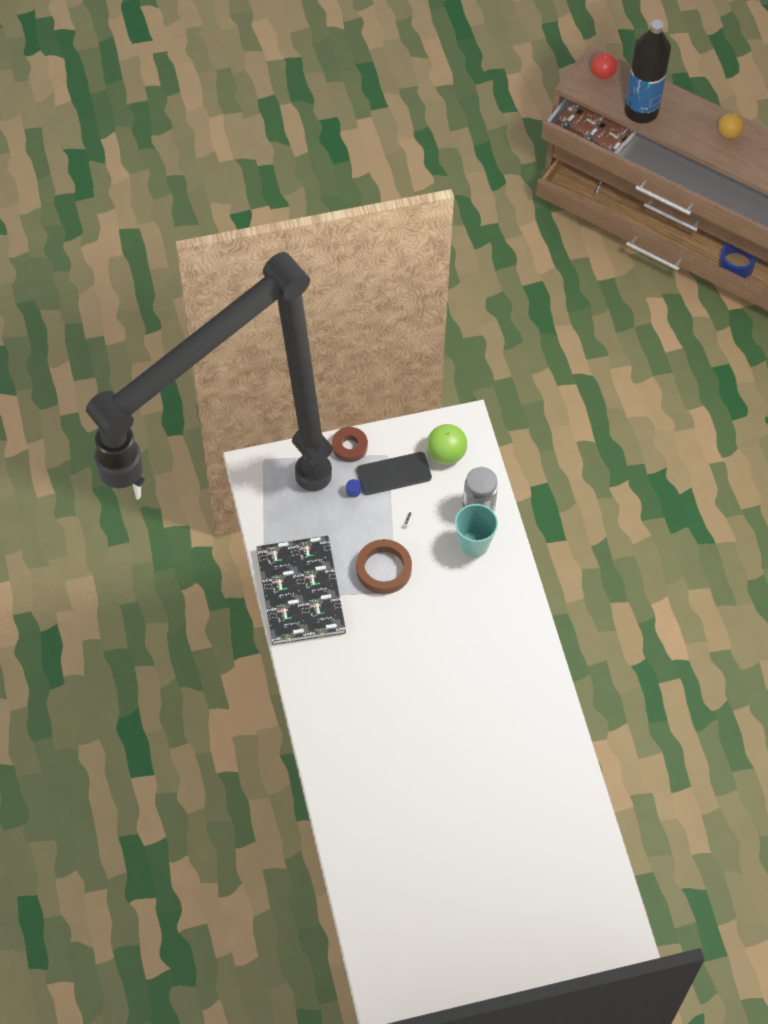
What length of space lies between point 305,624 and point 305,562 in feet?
0.435

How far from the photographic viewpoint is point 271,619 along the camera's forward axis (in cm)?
378.4

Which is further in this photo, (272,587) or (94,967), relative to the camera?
(94,967)

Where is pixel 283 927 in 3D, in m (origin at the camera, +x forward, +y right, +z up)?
(4.453, -0.224, -0.928)

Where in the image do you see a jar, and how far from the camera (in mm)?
(480, 488), 3817 mm

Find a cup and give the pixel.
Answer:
(475, 529)

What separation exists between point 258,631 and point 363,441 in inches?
38.36

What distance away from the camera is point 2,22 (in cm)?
574.7

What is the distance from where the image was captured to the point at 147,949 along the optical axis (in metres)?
4.425

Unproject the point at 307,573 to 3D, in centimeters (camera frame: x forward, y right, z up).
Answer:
(383.2, -14.7, -11.8)

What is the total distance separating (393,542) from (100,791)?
116.5 centimetres

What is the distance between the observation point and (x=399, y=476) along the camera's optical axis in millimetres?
3947

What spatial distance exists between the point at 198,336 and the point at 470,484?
2.443ft

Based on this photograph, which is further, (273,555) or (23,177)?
(23,177)

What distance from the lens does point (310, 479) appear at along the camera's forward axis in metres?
3.911

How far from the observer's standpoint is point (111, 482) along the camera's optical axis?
11.218ft

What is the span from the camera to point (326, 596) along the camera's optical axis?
3.809 metres

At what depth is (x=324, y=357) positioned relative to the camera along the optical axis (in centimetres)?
435.6

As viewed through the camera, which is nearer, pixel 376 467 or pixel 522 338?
pixel 376 467
